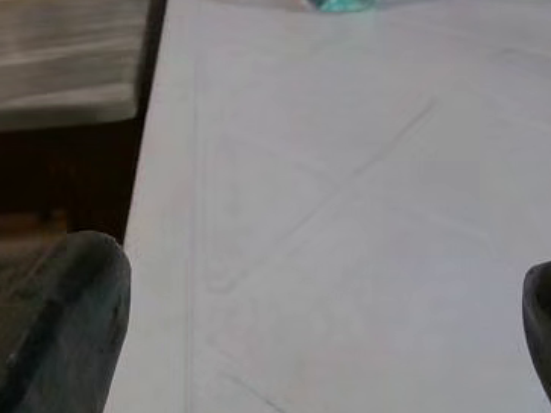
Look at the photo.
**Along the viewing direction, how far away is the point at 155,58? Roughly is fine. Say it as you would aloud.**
Four hundred fifty millimetres.

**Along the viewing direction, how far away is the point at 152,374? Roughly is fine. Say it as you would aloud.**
One hundred eighty-three millimetres.

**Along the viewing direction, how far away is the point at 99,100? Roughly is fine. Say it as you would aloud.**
Three hundred fifty-six millimetres.

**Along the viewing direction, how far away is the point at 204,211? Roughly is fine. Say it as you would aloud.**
Two hundred fifty-six millimetres.

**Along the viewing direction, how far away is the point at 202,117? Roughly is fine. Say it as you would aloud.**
Three hundred thirty-four millimetres.

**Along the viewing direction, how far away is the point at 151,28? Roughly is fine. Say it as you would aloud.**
Four hundred seventy-five millimetres.

